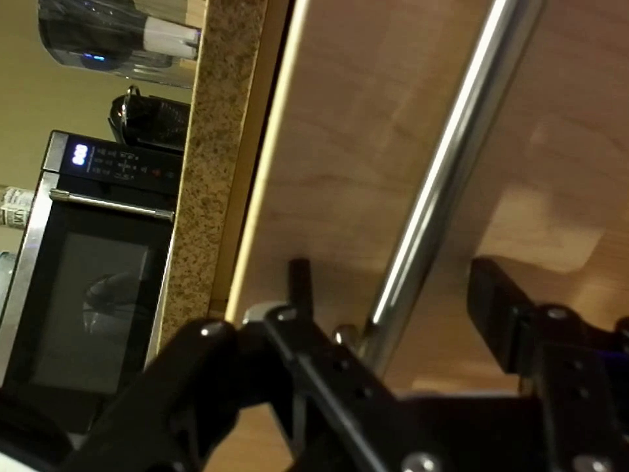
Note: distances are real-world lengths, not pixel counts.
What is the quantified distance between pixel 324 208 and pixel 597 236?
0.318ft

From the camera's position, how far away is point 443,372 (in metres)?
0.19

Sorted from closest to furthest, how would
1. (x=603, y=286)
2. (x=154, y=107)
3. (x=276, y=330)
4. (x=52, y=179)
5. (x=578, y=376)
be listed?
(x=578, y=376)
(x=276, y=330)
(x=603, y=286)
(x=52, y=179)
(x=154, y=107)

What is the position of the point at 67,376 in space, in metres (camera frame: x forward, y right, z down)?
(0.819, -0.426, 0.242)

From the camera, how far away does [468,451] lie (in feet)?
0.27

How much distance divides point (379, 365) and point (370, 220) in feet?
0.17

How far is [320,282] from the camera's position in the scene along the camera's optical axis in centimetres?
16.4

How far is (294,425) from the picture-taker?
0.349 ft

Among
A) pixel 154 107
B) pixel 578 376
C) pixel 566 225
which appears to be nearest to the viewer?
pixel 578 376

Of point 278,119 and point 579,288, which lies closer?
point 278,119

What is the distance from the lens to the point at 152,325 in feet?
2.81

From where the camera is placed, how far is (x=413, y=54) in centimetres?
13.3

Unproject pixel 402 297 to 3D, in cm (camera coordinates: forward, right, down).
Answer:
(15.8, 2.9, 2.0)

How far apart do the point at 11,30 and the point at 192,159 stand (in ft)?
15.04

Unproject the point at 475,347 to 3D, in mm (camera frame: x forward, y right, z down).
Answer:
(182, 60, 42)

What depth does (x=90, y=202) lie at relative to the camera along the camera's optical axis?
32.89 inches

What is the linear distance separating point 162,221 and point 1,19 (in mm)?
4190

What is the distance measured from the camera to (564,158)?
0.15 meters

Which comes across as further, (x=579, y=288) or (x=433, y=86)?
(x=579, y=288)

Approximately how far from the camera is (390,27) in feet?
0.42

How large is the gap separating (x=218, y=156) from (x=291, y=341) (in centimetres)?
28.2

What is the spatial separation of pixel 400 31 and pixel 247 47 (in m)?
0.23
